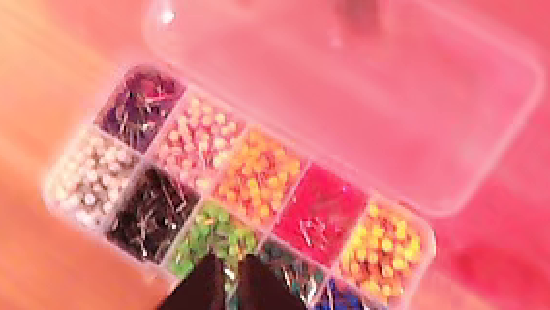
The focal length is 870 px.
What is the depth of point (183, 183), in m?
0.308
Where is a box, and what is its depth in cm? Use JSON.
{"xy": [316, 111], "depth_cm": 32.3}
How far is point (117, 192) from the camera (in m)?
0.308
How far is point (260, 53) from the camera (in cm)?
32.9
